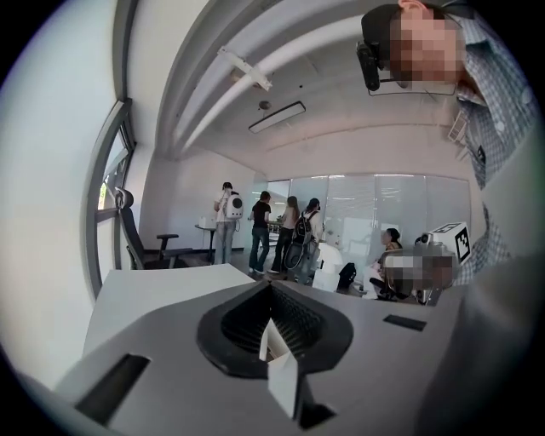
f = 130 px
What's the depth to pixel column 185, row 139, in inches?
67.3 inches
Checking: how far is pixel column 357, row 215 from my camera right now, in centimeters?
251.9 centimeters
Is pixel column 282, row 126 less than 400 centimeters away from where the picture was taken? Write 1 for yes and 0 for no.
1
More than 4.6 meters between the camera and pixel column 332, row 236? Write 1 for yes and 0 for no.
0
